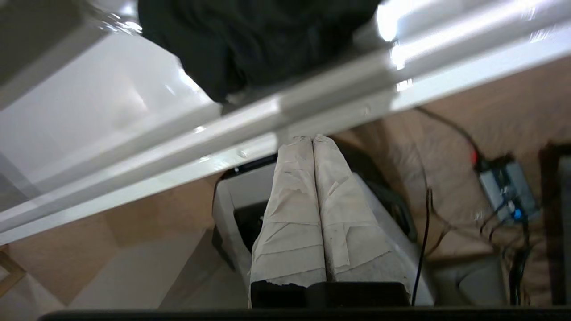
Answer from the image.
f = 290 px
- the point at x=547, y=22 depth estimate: 186 mm
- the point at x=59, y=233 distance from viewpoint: 1444 mm
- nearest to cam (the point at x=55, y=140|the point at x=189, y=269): the point at x=55, y=140
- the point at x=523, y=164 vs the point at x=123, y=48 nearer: the point at x=123, y=48
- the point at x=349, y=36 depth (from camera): 277 mm
